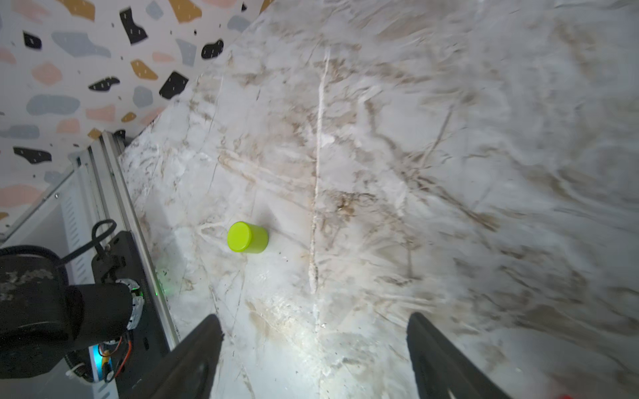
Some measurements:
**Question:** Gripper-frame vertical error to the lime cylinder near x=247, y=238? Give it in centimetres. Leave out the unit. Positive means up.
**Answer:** -4.9

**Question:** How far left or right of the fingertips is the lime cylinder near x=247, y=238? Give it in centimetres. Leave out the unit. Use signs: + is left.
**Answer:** +6.6

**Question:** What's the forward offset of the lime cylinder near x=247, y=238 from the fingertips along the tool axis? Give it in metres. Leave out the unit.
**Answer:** 0.126

